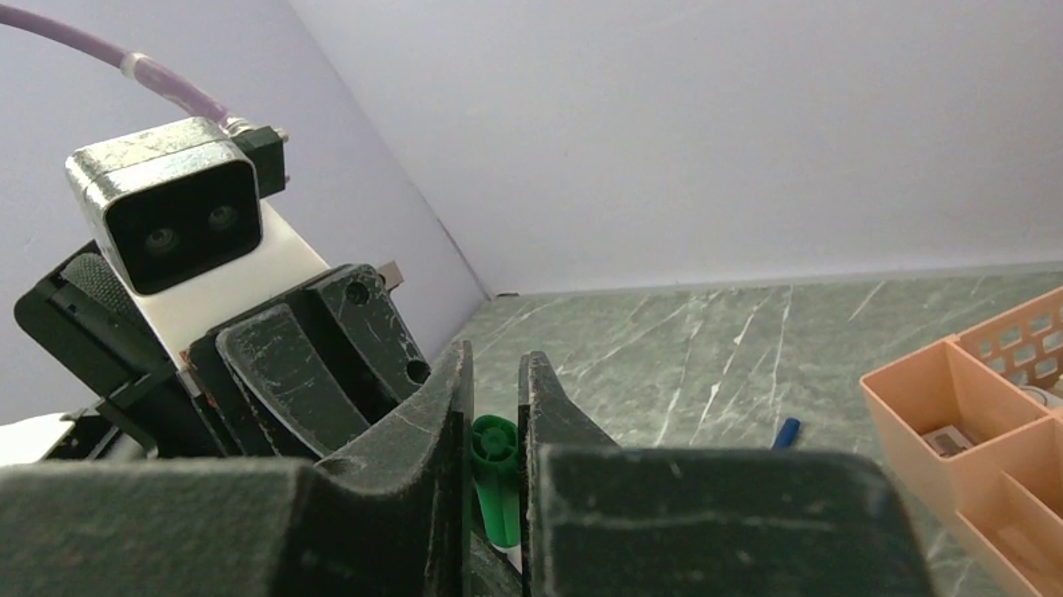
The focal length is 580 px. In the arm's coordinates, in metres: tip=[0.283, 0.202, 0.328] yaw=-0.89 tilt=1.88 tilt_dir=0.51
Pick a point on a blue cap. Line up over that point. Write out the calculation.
Blue cap: at (784, 434)
Spot straight below the gripper: below the image
Gap right in the image ≈ 0.074 m
Gap up in the image ≈ 0.241 m
Image right, in the arm's axes = (cos(yaw), sin(yaw)) = (cos(-0.89), sin(-0.89)) = (0.629, -0.777)
Image up, in the arm's axes = (-sin(yaw), cos(yaw)) = (0.777, 0.629)
Move = gap right × image right + gap up × image up = 0.074 × (0.629, -0.777) + 0.241 × (0.777, 0.629) = (0.234, 0.094) m
Goal = tip + move = (0.283, 0.202) + (0.234, 0.094) = (0.517, 0.296) m
Length of the move = √(0.234² + 0.094²) = 0.252 m
Lined up before moving (within 0.02 m)? 0.252 ≥ 0.02, so no
